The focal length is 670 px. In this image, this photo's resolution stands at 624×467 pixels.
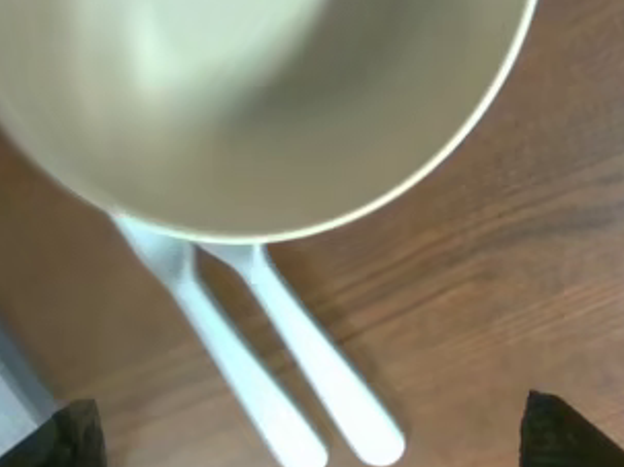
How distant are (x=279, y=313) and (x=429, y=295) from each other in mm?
61

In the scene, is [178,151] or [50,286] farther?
[50,286]

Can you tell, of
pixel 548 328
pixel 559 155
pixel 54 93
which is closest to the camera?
pixel 54 93

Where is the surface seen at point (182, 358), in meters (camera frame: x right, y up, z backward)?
(-0.056, -0.054, -0.290)

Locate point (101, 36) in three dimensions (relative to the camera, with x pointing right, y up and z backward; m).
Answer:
(-0.076, 0.072, -0.236)

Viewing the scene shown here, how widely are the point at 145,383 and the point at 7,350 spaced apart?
65 mm

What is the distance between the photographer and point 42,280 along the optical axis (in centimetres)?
29.1

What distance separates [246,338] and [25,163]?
11.7cm

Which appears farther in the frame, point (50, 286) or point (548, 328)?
point (50, 286)

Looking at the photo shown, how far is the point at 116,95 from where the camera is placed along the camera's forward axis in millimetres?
237

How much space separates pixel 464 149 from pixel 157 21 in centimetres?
12.2

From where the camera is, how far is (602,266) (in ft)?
0.798

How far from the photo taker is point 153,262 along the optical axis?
276mm

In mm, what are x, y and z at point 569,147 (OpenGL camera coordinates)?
(89, 30, -231)

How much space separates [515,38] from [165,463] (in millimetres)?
245

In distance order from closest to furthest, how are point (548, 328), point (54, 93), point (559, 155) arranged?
point (54, 93), point (559, 155), point (548, 328)

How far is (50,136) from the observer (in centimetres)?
19.8

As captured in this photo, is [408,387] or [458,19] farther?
[408,387]

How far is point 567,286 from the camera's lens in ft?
0.814

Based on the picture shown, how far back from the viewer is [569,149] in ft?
0.758

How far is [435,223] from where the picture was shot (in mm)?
249

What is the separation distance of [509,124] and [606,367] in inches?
3.95

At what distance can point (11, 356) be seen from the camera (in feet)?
0.984
